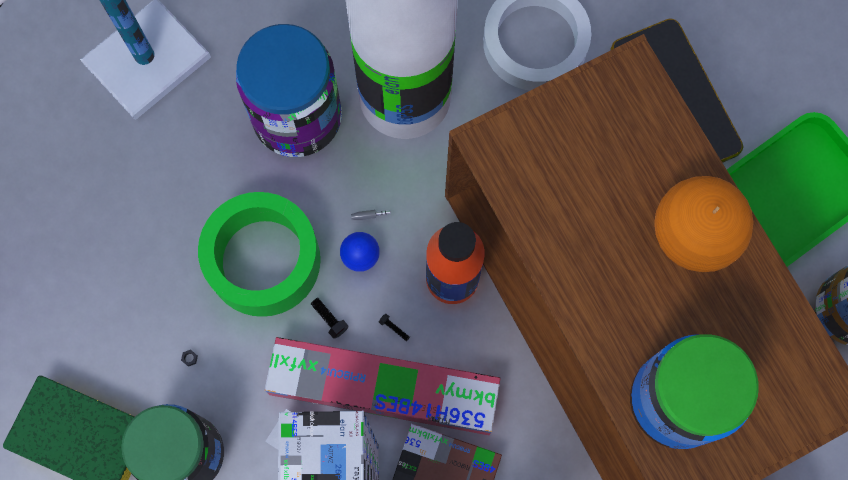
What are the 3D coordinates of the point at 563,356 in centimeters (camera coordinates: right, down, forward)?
(12.6, 10.5, 106.3)

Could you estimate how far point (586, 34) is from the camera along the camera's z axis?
1.119 metres

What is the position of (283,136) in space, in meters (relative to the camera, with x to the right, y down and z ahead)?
(-0.125, -0.092, 1.051)

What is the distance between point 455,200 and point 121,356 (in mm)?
336

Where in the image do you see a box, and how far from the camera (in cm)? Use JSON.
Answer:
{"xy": [383, 386], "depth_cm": 102.3}

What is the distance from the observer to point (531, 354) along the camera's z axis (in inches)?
42.05

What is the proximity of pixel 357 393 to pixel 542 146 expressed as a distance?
27.3 cm

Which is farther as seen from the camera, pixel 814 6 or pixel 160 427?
pixel 814 6

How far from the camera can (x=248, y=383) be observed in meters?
1.061

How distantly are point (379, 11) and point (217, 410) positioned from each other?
0.398m

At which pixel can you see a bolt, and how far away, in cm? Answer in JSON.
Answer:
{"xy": [330, 319], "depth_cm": 106.5}

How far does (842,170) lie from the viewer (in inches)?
43.65

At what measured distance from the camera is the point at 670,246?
86.1cm

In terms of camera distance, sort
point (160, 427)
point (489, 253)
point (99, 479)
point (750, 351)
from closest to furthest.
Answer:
point (750, 351), point (160, 427), point (99, 479), point (489, 253)

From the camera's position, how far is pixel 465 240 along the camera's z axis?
946mm

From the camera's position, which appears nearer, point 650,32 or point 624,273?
point 624,273

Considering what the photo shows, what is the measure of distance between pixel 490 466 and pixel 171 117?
444 millimetres

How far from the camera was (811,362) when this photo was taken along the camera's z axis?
0.884 meters

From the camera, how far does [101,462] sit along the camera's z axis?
1011 mm
